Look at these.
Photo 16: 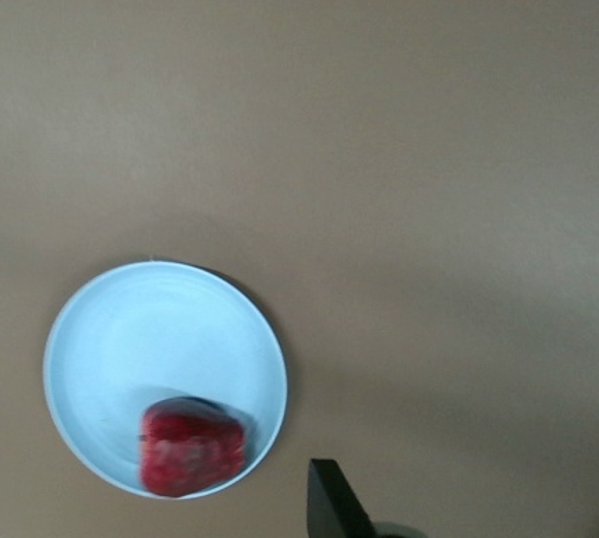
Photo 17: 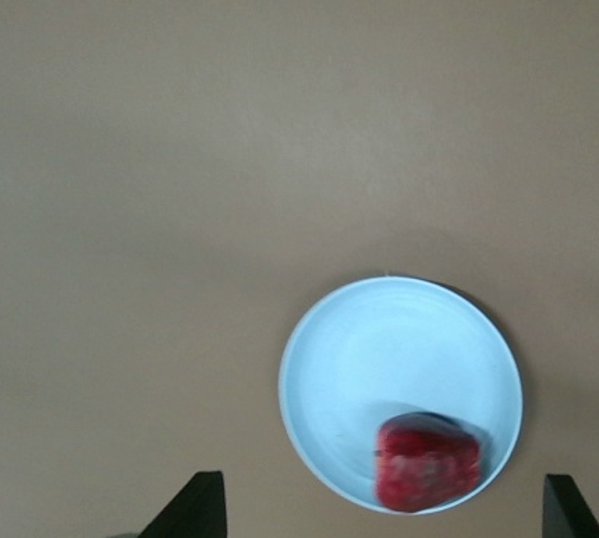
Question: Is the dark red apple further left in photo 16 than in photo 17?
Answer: Yes.

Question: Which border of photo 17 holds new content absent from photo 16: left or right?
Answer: Left.

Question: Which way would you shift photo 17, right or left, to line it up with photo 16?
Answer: Left.

